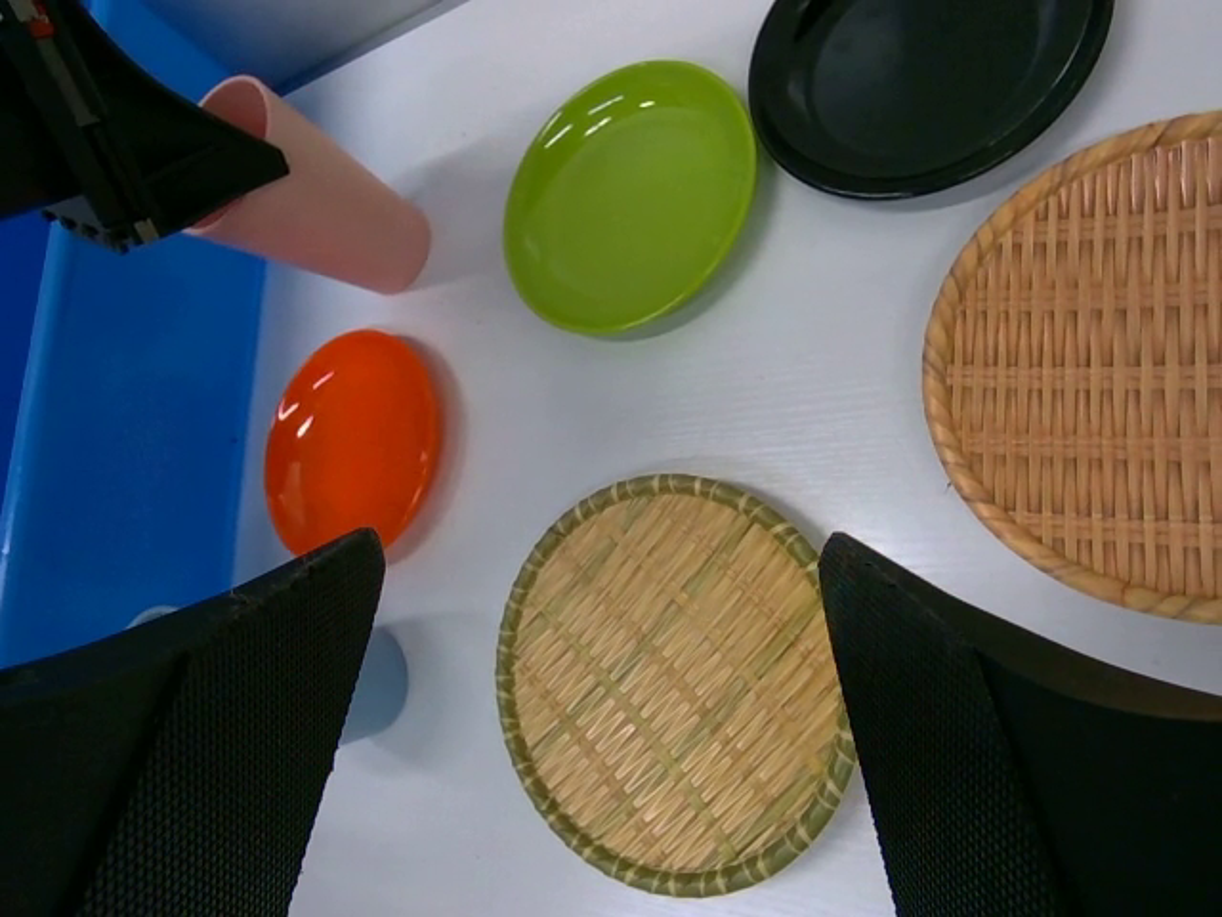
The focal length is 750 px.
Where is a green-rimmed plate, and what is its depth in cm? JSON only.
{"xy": [634, 186], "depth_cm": 39.9}
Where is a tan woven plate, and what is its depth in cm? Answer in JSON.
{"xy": [1075, 335], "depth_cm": 28.0}
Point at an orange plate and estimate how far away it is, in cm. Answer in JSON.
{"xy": [354, 440], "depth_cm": 47.3}
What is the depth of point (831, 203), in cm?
34.9
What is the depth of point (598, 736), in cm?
34.8
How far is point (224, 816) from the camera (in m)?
0.09
